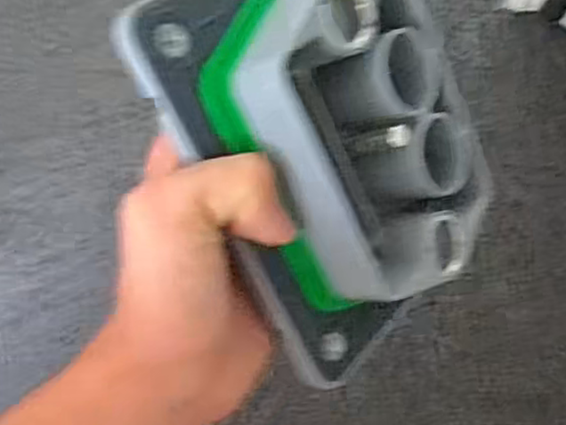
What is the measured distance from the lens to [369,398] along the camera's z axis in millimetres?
439

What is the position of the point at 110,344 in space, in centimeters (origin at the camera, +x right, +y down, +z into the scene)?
(-5.7, 4.4, 23.0)

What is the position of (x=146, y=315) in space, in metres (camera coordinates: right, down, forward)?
(-0.043, 0.033, 0.218)

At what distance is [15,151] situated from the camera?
0.432 meters

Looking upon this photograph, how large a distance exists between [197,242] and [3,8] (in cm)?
30.6

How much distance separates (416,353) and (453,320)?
0.107 ft

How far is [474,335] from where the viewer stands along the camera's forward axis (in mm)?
450

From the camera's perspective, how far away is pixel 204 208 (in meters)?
0.215

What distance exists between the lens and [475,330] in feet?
1.480

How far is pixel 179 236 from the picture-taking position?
0.213 m

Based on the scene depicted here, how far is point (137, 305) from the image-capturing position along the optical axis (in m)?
0.219

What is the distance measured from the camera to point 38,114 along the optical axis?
438 millimetres

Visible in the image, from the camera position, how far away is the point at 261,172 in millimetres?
224

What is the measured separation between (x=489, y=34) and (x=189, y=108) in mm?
309

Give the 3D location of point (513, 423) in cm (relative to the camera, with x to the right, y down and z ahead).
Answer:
(15.1, 13.9, 44.5)
